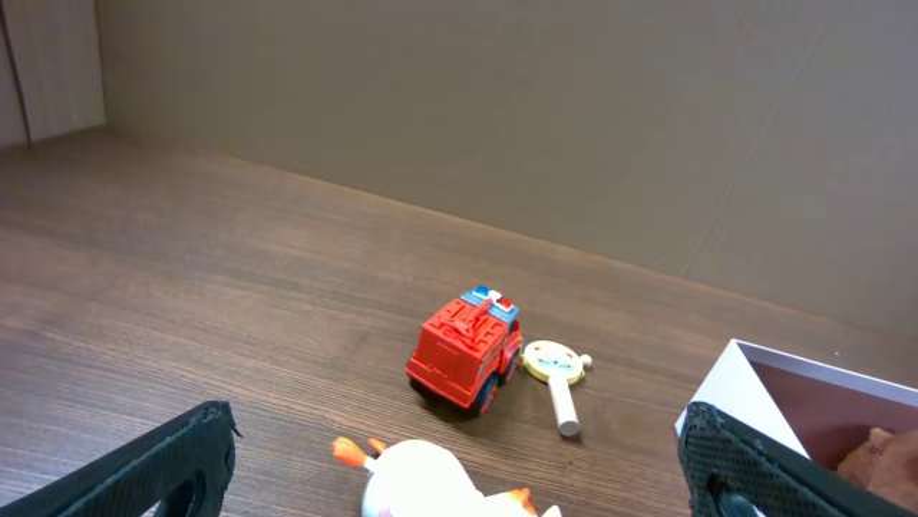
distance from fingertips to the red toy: 20 cm.
